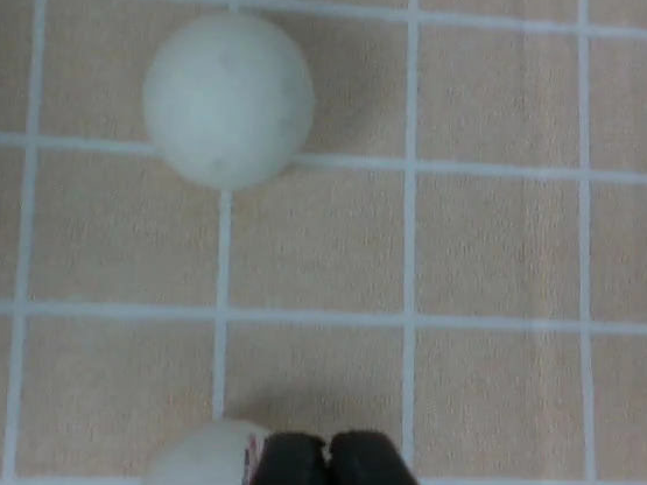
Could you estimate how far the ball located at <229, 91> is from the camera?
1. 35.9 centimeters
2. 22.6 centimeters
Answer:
2.
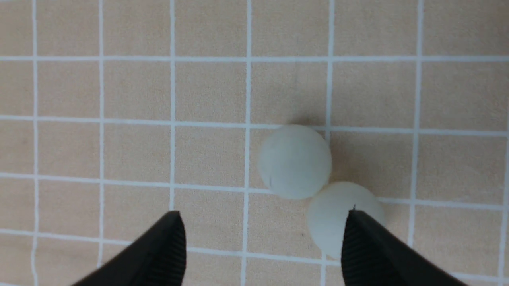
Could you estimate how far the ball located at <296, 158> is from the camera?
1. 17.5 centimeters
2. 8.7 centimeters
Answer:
1.
